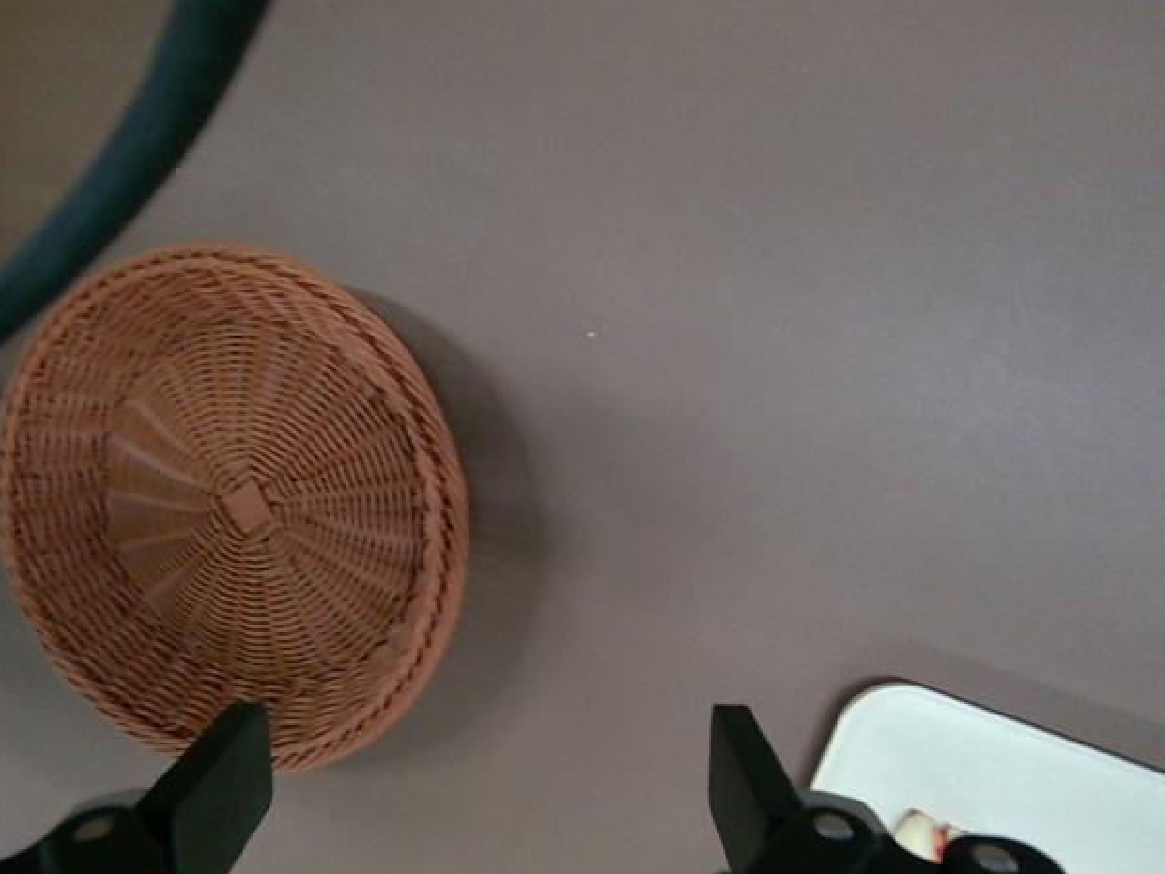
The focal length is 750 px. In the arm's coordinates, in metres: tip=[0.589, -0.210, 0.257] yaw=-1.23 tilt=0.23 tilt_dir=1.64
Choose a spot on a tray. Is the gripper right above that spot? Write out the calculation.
Tray: pixel (1030, 774)
Where the gripper would land: (628, 518)
Offset right in the image ≈ 0.206 m
Offset up in the image ≈ -0.128 m
Image right, in the arm's axes = (cos(yaw), sin(yaw)) = (cos(-1.23), sin(-1.23)) = (0.334, -0.942)
Image up, in the arm's axes = (-sin(yaw), cos(yaw)) = (0.942, 0.334)
Move = offset right × image right + offset up × image up = 0.206 × (0.334, -0.942) + (-0.128) × (0.942, 0.334) = (-0.052, -0.237) m
New position = tip + move = (0.589, -0.210) + (-0.052, -0.237) = (0.537, -0.447) m
Length of the move = √((-0.052)² + (-0.237)²) = 0.243 m
Lined up (within 0.02 m)? 0.243 ≥ 0.02, so no
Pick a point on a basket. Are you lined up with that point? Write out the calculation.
Basket: pixel (221, 501)
Where the gripper would land: (628, 518)
Offset right in the image ≈ -0.240 m
Offset up in the image ≈ 0.009 m
Image right, in the arm's axes = (cos(yaw), sin(yaw)) = (cos(-1.23), sin(-1.23)) = (0.334, -0.942)
Image up, in the arm's axes = (-sin(yaw), cos(yaw)) = (0.942, 0.334)
Move = offset right × image right + offset up × image up = -0.240 × (0.334, -0.942) + 0.009 × (0.942, 0.334) = (-0.072, 0.229) m
New position = tip + move = (0.589, -0.210) + (-0.072, 0.229) = (0.517, 0.019) m
Length of the move = √((-0.072)² + 0.229²) = 0.240 m
Lined up (within 0.02 m)? 0.240 ≥ 0.02, so no
